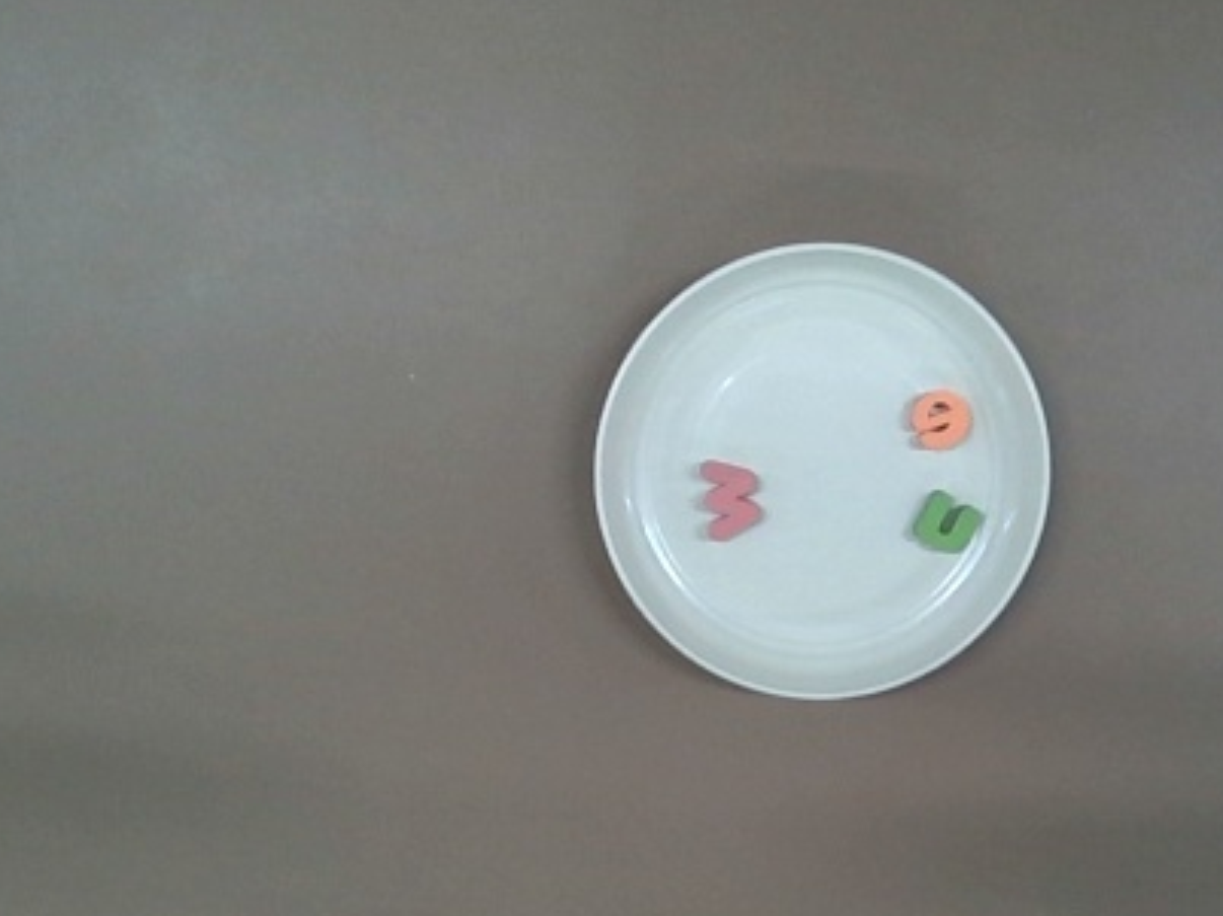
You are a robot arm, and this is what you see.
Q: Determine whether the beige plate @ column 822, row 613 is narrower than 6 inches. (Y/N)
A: N.
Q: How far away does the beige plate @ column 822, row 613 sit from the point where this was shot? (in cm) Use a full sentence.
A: Measured from the camera, the beige plate @ column 822, row 613 is 54.3 centimetres away.
